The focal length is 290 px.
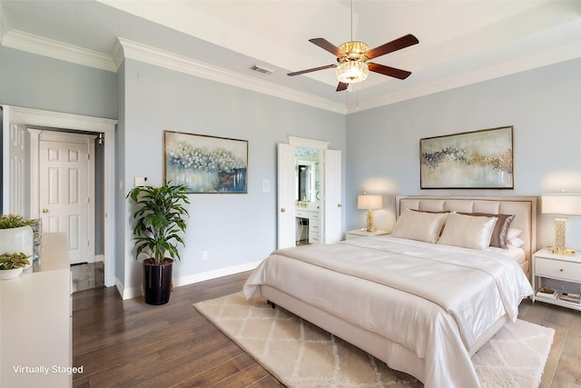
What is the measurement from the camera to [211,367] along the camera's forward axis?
2166mm

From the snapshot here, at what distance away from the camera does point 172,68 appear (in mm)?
3742

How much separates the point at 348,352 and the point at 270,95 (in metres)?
3.85

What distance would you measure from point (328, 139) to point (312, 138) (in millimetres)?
411

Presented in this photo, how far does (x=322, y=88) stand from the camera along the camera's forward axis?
4855 millimetres

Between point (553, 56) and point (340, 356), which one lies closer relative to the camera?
point (340, 356)

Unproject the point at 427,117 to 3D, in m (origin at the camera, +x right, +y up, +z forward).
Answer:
(2.20, 1.23, 4.68)

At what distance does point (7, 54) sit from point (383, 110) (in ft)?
17.0

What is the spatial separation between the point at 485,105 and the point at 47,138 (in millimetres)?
6641

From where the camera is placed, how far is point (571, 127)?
3.39 meters

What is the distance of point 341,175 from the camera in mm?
5852

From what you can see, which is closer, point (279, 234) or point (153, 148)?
point (153, 148)

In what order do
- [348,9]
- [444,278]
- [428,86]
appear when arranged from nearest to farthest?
[444,278], [348,9], [428,86]

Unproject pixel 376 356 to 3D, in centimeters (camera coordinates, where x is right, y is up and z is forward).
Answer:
(60, -114, 204)

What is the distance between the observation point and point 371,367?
2.13m

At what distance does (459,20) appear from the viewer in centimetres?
355

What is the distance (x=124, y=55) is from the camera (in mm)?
3361

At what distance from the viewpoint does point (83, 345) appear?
2.44 meters

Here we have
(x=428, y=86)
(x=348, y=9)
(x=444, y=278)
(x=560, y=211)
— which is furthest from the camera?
(x=428, y=86)

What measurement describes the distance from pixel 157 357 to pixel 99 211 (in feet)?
12.7

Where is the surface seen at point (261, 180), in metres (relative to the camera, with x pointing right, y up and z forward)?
(-0.46, 0.22, 4.70)

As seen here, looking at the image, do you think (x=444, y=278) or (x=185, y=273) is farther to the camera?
(x=185, y=273)

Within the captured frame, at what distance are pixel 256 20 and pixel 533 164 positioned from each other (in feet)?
12.8
